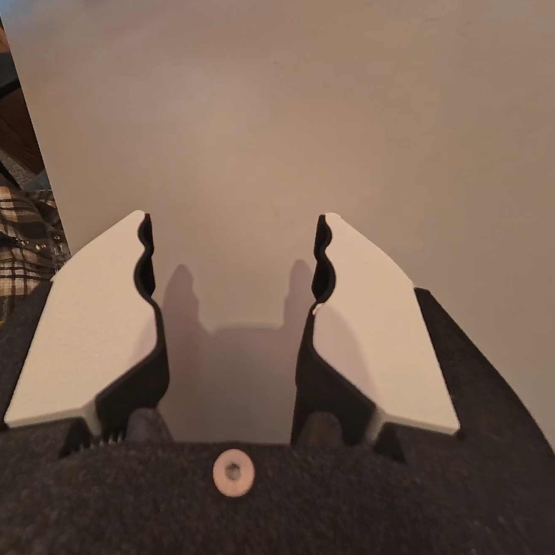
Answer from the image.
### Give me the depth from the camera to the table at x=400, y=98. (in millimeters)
248 millimeters

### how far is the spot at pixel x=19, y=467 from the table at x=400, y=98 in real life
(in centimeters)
28.6 centimeters

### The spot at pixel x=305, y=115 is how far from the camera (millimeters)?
253 millimeters

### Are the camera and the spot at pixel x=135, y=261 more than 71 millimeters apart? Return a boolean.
true

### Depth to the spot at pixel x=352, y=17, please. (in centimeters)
27.9 centimeters

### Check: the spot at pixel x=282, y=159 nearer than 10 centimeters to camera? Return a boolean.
false

